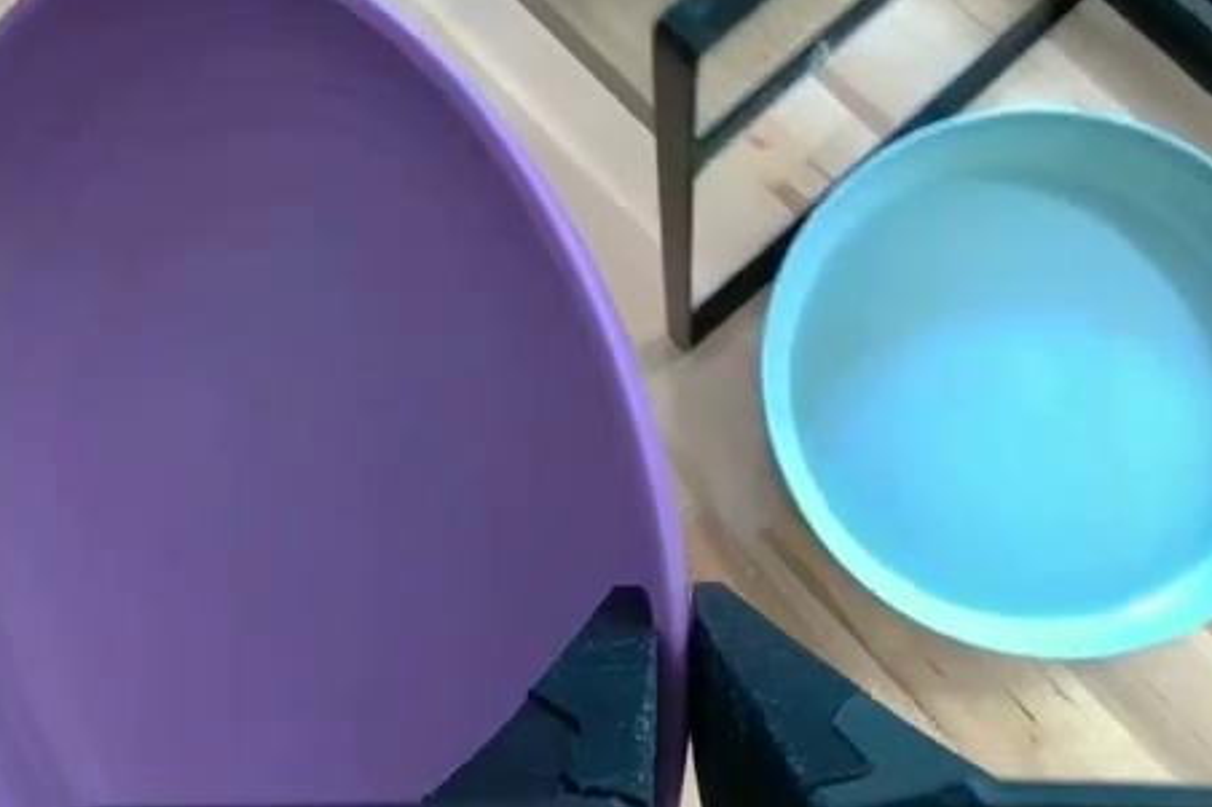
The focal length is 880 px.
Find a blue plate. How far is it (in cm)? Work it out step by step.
Position in the image: (1049, 365)
Endpoints: (1049, 111), (1049, 655)
Size in the image = 655 - 111 = 544 px
True size ≈ 18.6 cm
Depth = focal length × true size / size in the image = 880 × 18.6 / 544 = 30.1 cm
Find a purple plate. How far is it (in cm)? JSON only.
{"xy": [282, 486], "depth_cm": 15.1}
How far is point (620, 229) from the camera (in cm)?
32.6
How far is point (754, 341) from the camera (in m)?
0.32
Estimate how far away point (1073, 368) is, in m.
0.30
